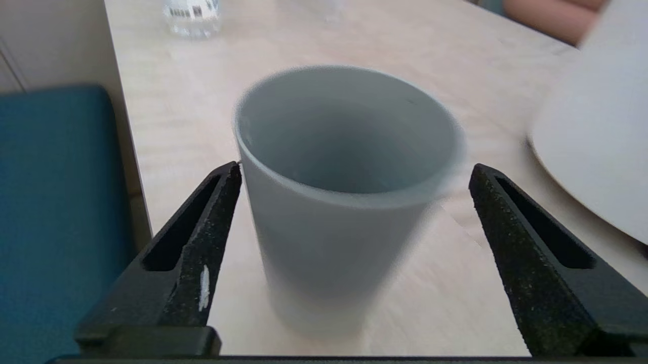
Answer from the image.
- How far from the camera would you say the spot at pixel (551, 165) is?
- About 26.4 centimetres.
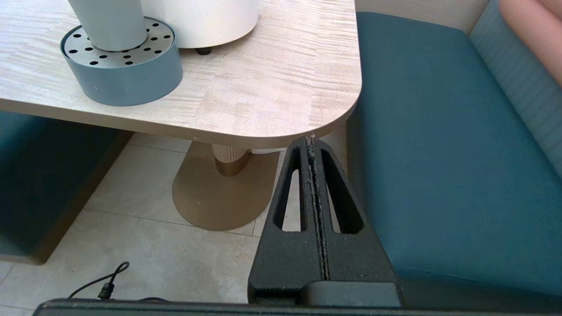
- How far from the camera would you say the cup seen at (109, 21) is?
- About 28.5 centimetres.
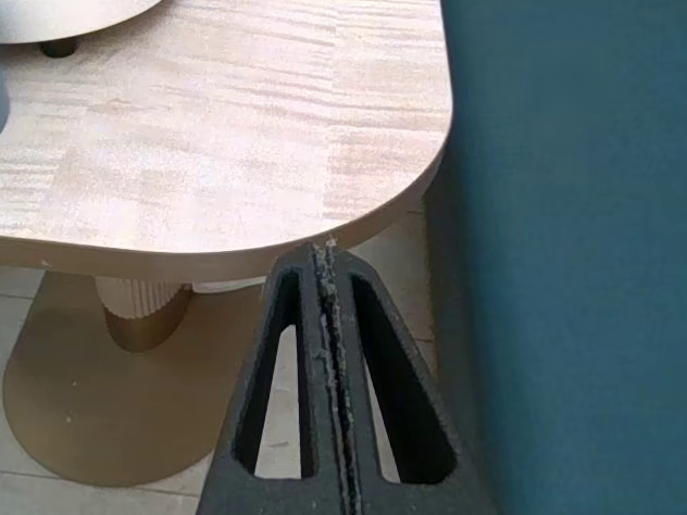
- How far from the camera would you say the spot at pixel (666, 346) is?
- About 64.8 centimetres.
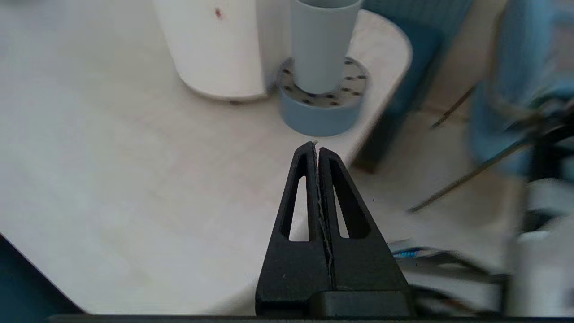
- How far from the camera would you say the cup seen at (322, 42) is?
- About 31.1 centimetres.
